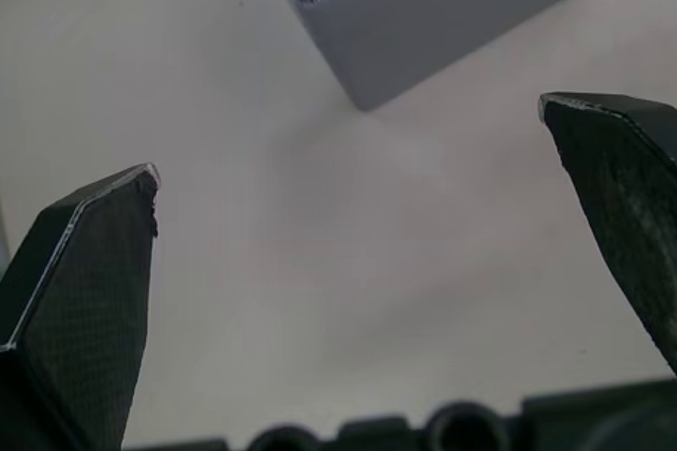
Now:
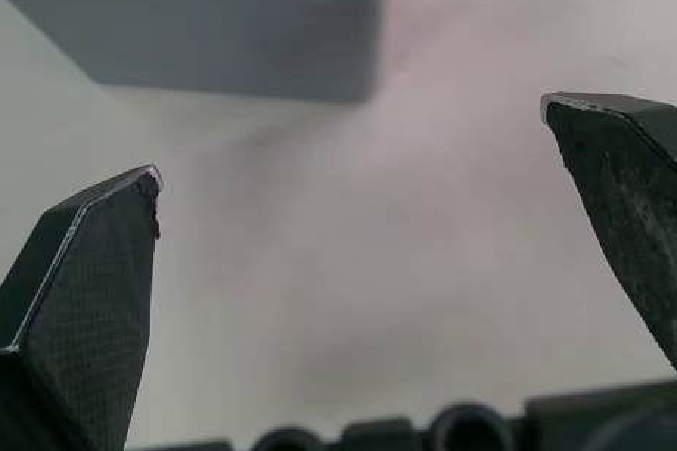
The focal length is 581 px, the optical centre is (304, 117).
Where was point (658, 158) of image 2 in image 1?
on the gripper
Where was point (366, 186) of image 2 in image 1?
hidden
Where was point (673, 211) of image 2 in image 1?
on the gripper
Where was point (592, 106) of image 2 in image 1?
on the gripper
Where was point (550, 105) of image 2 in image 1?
on the gripper
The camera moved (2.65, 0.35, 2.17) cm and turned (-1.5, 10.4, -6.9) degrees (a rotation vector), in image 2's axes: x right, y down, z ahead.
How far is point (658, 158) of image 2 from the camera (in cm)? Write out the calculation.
Match in image 1: it moves with the camera, so can't triangulate
Depth by eye ≈ 7.0 cm
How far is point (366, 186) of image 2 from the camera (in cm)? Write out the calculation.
Match in image 1: hidden, so can't triangulate
Depth by eye ≈ 12.9 cm
